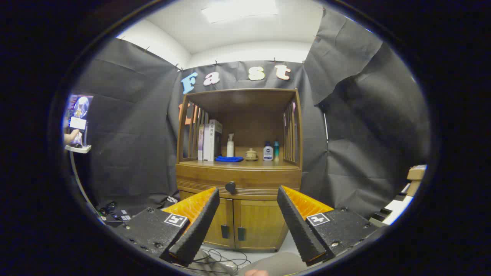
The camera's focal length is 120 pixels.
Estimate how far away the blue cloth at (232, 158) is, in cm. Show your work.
Real size ~ 15.7 cm
Edges: (215, 158), (243, 159)
Size in pixels = sqrt((243 - 215)**2 + (159 - 158)**2) = 28 px
Distance from the camera = focal length * real size / size in pixels = 120 * 15.7 / 28 = 67.3 cm
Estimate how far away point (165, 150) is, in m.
1.16
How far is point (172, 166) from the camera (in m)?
1.18
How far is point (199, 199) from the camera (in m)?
0.11
